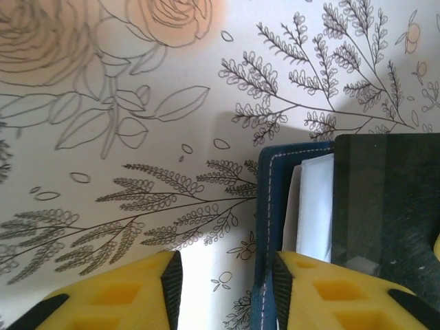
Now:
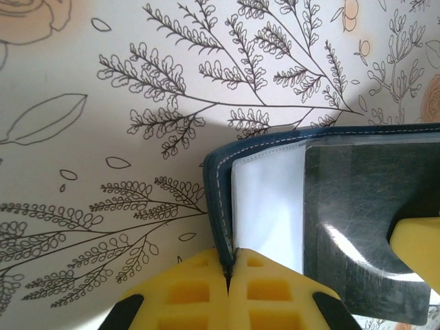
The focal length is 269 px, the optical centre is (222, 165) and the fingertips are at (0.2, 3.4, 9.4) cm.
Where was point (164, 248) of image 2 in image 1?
[242, 221]
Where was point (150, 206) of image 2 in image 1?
[238, 184]
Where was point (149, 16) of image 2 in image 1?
[259, 32]
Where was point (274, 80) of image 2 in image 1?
[344, 90]
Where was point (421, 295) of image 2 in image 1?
out of view
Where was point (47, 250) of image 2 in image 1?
[163, 207]
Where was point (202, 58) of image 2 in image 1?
[292, 67]
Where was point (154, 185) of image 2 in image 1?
[243, 166]
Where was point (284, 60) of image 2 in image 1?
[354, 74]
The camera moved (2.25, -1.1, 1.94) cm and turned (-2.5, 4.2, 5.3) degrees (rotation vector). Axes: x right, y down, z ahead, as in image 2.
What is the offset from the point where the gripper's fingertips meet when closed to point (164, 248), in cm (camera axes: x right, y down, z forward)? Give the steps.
In image 1: (242, 221)
Lens distortion: small
With the camera's turn undone = (242, 221) rotated by (2.5, -4.2, -5.3) degrees = (227, 208)
Parallax in x = 227 - 164 = 63 px
Pixels from centre = 227 - 222 = 5 px
Depth = (focal length × move right - pixels from centre × move ahead) / parallax = (269 × 2.25 - 5 × 1.94) / 63 = (605.25 - 9.7) / 63 = 595.55 / 63 = 9.5 cm
Right of the camera = (x - centre x) × depth / focal length = (164 - 222) × 9.5 / 269 = -2.0 cm
Down from the camera = (y - centre y) × depth / focal length = (248 - 165) × 9.5 / 269 = 2.9 cm
From the fingertips = (right, down, depth) - fingertips = (-2.0, 2.9, 9.5) - (0.2, 3.4, 9.4) = (-2.2, -0.5, 0.1) cm
Between the fingers? maybe
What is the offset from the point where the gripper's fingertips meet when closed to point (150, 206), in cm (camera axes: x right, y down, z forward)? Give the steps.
In image 1: (238, 184)
Lens distortion: small
With the camera's turn undone = (238, 184) rotated by (2.5, -4.2, -5.3) degrees = (219, 172)
Parallax in x = 219 - 150 = 69 px
Pixels from centre = 219 - 222 = -3 px
Depth = (focal length × move right - pixels from centre × move ahead) / parallax = (269 × 2.25 - (-3) × 1.94) / 69 = (605.25 - (-5.82)) / 69 = 611.07 / 69 = 8.9 cm
Right of the camera = (x - centre x) × depth / focal length = (150 - 222) × 8.9 / 269 = -2.4 cm
Down from the camera = (y - centre y) × depth / focal length = (206 - 165) × 8.9 / 269 = 1.4 cm
From the fingertips = (right, down, depth) - fingertips = (-2.4, 1.4, 8.9) - (0.2, 3.4, 9.4) = (-2.6, -2.0, -0.5) cm
Between the fingers? no
